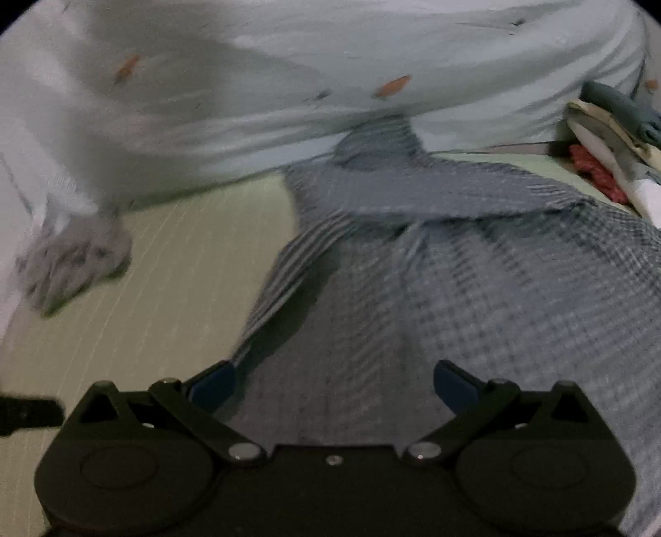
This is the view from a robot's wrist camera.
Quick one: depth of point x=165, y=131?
Along the camera's viewing axis, point x=165, y=131 is 0.427m out.

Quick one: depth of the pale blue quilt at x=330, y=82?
Along the camera's viewing axis, the pale blue quilt at x=330, y=82 is 0.400m out.

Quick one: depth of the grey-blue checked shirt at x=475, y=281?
Along the camera's viewing axis, the grey-blue checked shirt at x=475, y=281 is 0.297m out.

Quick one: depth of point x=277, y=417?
Along the camera's viewing axis, point x=277, y=417 is 0.211m out.

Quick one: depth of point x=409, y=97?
Along the camera's viewing axis, point x=409, y=97 is 0.443m out.

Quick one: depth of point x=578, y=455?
Along the camera's viewing axis, point x=578, y=455 is 0.043m out.

